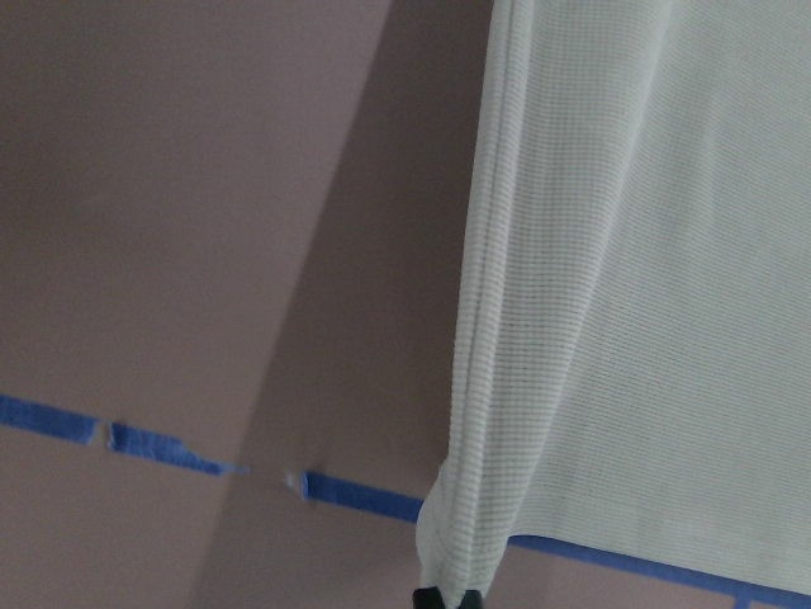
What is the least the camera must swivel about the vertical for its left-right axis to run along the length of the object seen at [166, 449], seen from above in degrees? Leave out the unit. 20
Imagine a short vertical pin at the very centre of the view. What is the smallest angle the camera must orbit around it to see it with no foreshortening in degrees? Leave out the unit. 75
